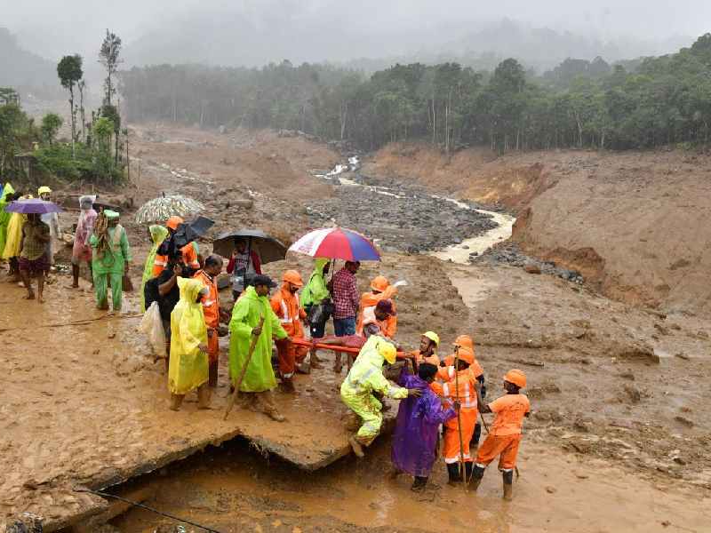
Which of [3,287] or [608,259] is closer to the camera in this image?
[3,287]

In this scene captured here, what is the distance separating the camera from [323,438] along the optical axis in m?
5.51

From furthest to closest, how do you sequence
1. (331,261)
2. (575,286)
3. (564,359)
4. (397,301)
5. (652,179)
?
1. (652,179)
2. (575,286)
3. (397,301)
4. (564,359)
5. (331,261)

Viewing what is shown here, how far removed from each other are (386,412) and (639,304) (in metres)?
13.8

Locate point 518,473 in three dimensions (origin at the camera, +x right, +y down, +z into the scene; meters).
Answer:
(1.64, 2.08, 5.88)

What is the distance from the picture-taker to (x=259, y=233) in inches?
288

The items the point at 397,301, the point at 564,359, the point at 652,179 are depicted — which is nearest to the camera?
the point at 564,359

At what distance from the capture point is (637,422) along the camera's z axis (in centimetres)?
775

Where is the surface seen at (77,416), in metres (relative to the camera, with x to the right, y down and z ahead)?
(-2.54, 1.37, 5.26)

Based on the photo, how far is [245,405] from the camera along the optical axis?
19.1 feet

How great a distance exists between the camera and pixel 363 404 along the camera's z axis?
540 cm

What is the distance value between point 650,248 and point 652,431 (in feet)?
47.2

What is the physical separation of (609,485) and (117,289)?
667cm

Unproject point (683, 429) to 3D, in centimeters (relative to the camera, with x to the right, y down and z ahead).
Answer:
(432, 215, 775)

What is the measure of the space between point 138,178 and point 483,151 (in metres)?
27.0

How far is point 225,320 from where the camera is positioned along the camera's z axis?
699 centimetres

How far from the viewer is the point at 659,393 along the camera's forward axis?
356 inches

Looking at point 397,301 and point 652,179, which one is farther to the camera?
point 652,179

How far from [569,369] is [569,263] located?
12.5m

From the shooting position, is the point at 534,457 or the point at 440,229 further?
the point at 440,229

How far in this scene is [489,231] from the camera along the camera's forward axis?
93.5 ft

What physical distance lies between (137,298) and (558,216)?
19881 millimetres

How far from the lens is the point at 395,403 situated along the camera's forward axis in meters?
6.95
